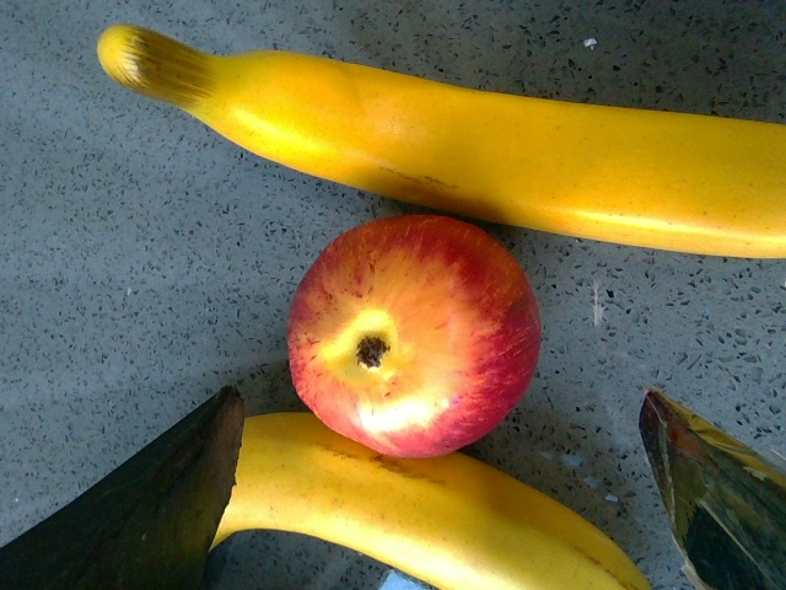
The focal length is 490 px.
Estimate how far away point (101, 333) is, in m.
0.238
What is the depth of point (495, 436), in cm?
17.6
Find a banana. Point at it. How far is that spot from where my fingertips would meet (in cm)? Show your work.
Where the fingertips would meet: at (434, 405), depth ≈ 10.2 cm
Banana: at (651, 178), depth ≈ 12.8 cm
Forward = object depth - fingertip depth = 12.8 - 10.2 = 2.6 cm
Right of the fingertips ≈ 6.0 cm
Down from the fingertips ≈ -5.4 cm
Straight-line distance = √(forward² + right² + down²) = √(2.6² + 6.0² + (-5.4)²) = 8.5 cm
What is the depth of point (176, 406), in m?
0.221
